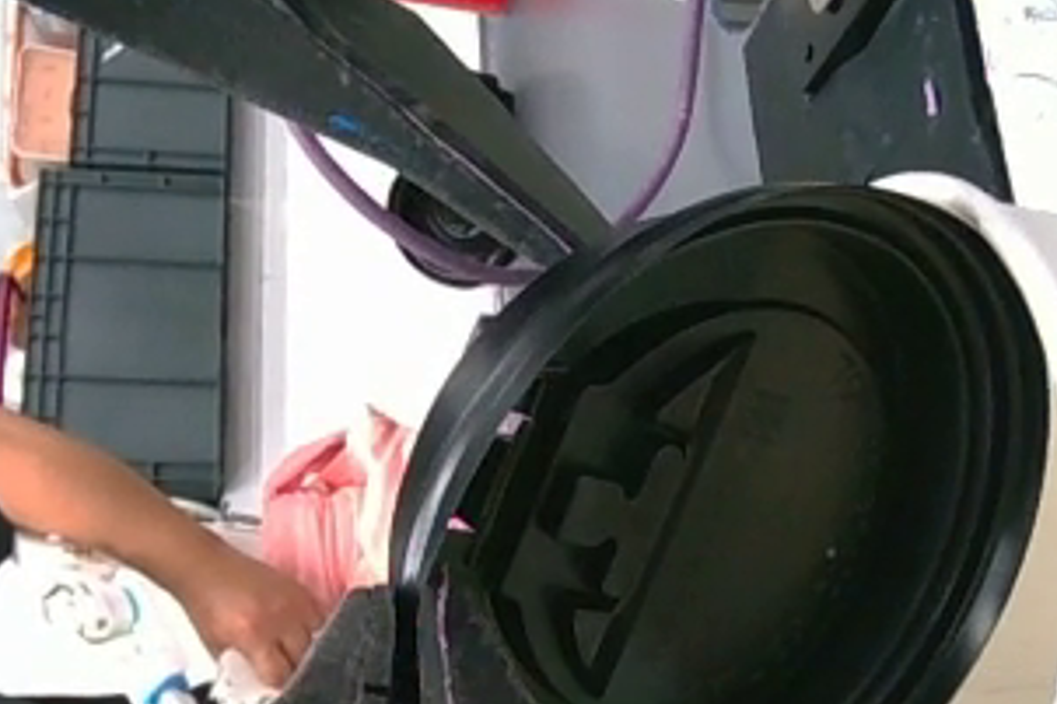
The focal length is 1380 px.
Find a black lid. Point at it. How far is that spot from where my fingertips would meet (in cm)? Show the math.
Where the fingertips would meet: pixel (411, 609), depth ~ 14.9 cm
Black lid: pixel (740, 450), depth ~ 16.4 cm
Forward = object depth - fingertip depth = 16.4 - 14.9 = 1.5 cm
Right of the fingertips ~ 3.9 cm
Down from the fingertips ~ -1.7 cm
Total distance = sqrt(forward**2 + right**2 + down**2) = sqrt(1.5**2 + 3.9**2 + (-1.7)**2) = 4.5 cm
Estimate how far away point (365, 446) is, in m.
1.12
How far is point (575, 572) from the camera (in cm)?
16.1
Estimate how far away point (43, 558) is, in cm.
121.9
